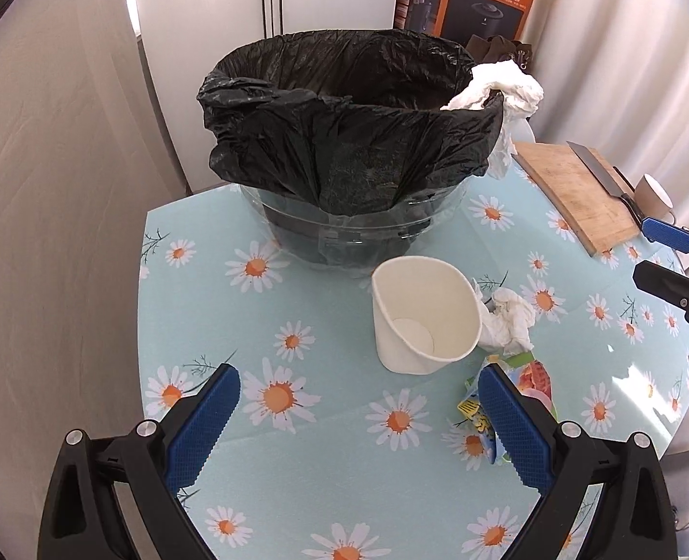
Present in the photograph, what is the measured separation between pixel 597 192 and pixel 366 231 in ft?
1.665

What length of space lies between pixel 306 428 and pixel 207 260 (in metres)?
0.205

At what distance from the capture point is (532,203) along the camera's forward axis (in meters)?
0.375

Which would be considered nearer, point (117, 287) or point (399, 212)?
point (399, 212)

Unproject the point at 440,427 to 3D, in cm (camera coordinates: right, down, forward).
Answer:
(8.2, 12.7, 22.5)

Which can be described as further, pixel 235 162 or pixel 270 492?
pixel 270 492

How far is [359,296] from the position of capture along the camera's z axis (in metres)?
0.288

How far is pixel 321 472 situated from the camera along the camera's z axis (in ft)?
0.670

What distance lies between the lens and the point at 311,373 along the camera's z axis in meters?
0.248

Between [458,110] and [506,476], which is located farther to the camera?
[506,476]

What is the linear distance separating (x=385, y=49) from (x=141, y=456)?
0.387m

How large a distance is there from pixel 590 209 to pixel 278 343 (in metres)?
0.511

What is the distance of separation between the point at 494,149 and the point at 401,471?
31.1cm

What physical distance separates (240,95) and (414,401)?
25.5 centimetres

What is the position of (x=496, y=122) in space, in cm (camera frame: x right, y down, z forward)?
(10.4, -11.0, 16.7)

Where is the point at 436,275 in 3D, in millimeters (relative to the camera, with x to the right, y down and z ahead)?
(66, -3, 205)

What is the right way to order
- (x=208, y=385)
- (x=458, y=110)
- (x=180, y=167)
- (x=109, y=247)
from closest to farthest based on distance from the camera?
(x=208, y=385)
(x=458, y=110)
(x=109, y=247)
(x=180, y=167)

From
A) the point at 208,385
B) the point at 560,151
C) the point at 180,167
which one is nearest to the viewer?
the point at 208,385

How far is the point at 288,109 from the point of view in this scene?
122mm

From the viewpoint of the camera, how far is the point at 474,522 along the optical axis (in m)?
0.176

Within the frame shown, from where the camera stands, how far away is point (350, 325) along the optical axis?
27.2 cm

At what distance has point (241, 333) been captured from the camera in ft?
0.867

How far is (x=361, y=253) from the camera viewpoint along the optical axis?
0.239m
